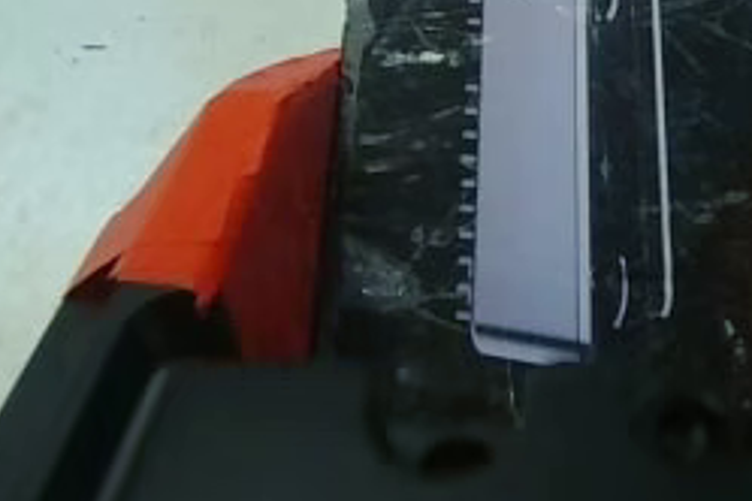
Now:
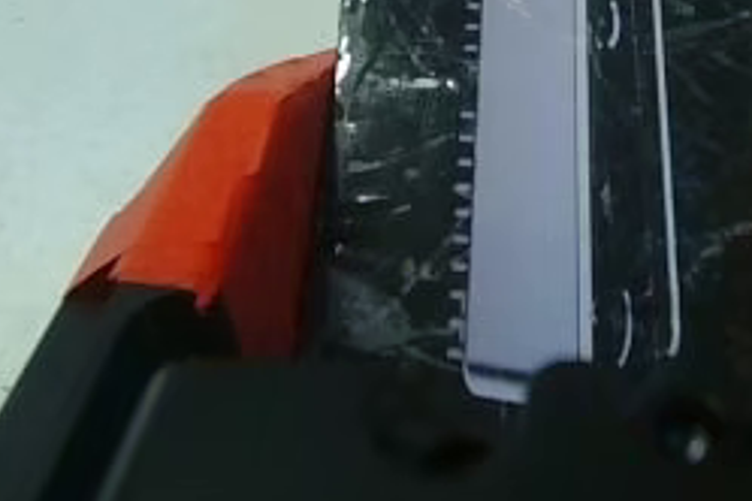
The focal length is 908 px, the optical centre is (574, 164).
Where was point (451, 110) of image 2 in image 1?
moved
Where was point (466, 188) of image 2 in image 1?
moved
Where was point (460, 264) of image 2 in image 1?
moved
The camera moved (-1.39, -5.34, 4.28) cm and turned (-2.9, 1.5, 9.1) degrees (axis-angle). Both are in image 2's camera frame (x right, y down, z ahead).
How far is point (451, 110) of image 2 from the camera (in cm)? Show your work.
Same point in image 1: it moved, so can't triangulate
Depth by eye ≈ 11.4 cm
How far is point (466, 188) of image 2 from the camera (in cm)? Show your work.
Same point in image 1: it moved, so can't triangulate
Depth by eye ≈ 10.9 cm
